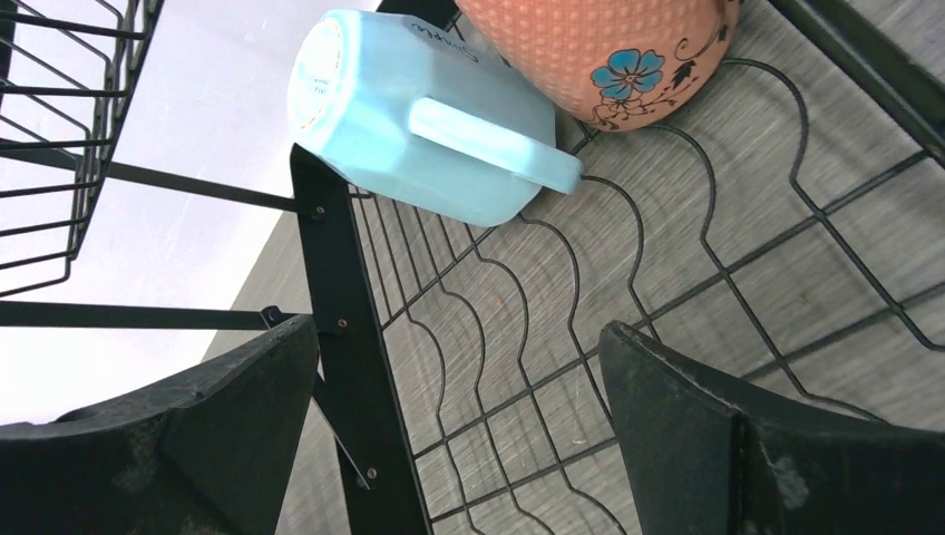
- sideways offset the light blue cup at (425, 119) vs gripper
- About 1.3 cm to the left.
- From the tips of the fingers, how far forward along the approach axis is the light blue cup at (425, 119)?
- That'd be 8.5 cm.
